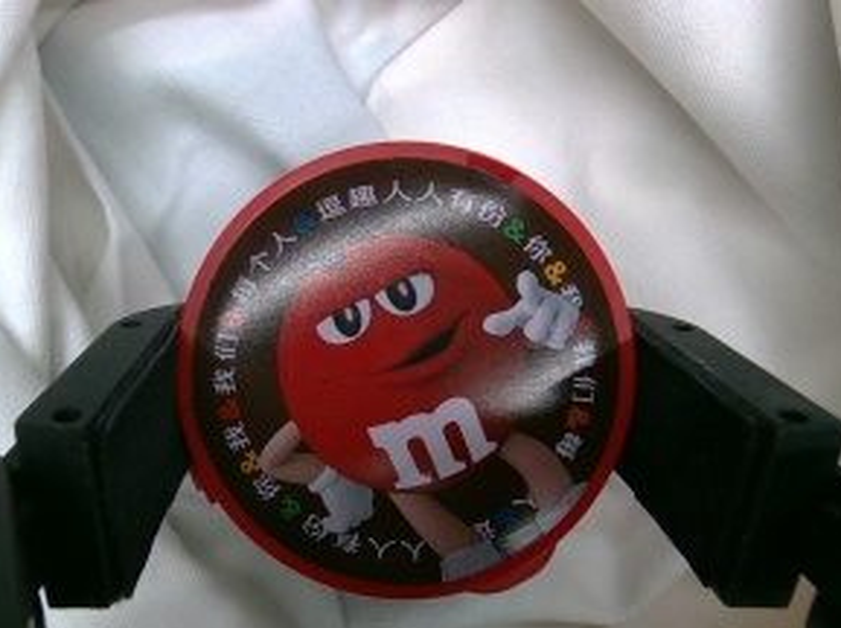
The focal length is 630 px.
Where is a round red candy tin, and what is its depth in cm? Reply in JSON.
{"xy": [405, 367], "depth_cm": 8.9}
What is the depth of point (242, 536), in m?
0.12
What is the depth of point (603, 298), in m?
0.09
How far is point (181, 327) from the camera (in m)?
0.09
